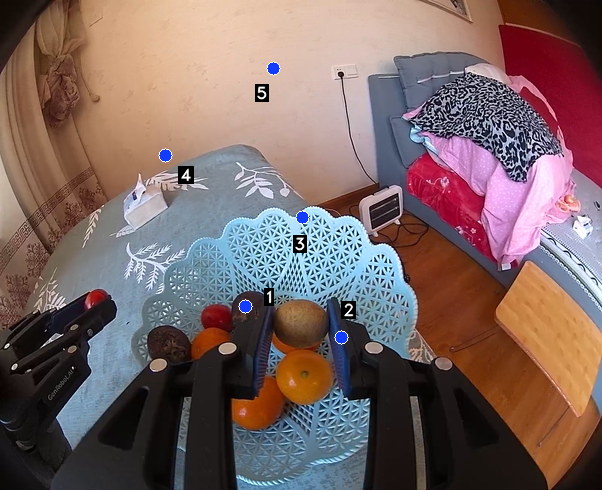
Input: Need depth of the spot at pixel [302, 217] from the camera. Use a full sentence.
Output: The spot at pixel [302, 217] is at a depth of 0.210 metres.
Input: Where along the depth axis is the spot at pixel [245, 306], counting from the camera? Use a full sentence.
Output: The spot at pixel [245, 306] has a depth from the camera of 0.178 metres.
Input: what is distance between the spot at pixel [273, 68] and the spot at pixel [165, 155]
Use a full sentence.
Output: Going straight from the spot at pixel [273, 68] to the spot at pixel [165, 155] covers 0.747 metres.
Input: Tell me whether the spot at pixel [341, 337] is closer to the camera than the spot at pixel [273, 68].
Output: yes
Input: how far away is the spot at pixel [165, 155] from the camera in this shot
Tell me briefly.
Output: The depth of the spot at pixel [165, 155] is 1.017 metres.
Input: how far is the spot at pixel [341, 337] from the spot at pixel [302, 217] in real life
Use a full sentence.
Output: A straight line from the spot at pixel [302, 217] to the spot at pixel [341, 337] would be 0.140 metres long.
